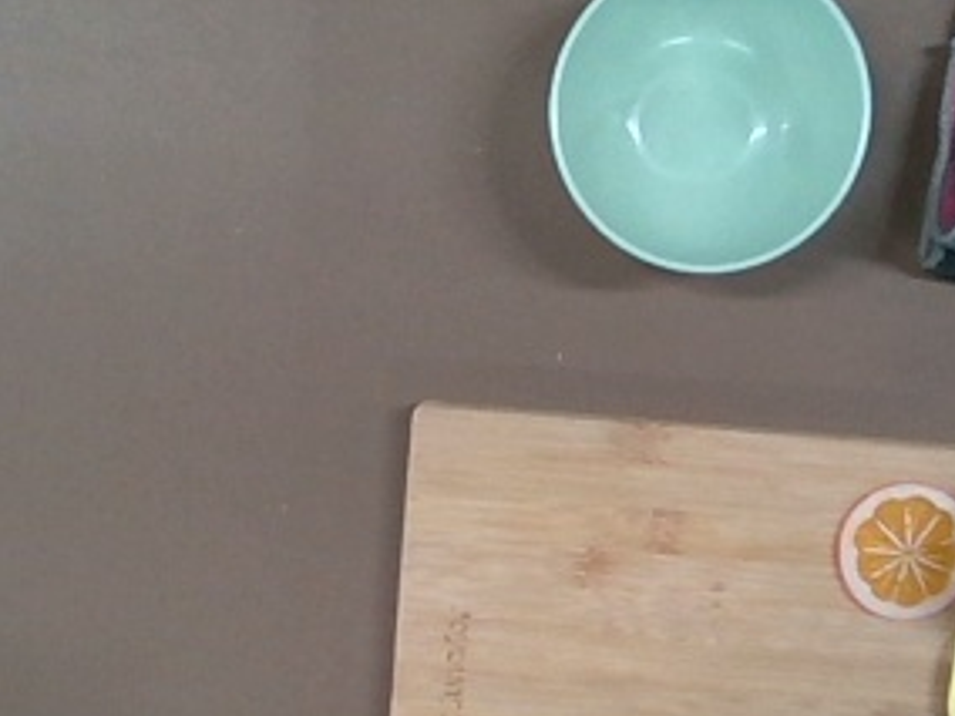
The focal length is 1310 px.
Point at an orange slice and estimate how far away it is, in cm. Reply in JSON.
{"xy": [906, 542], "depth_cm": 54.4}
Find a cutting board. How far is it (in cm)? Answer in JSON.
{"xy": [654, 710], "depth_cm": 56.3}
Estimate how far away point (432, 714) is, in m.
0.57
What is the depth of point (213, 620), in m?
0.58
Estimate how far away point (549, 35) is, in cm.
54.1
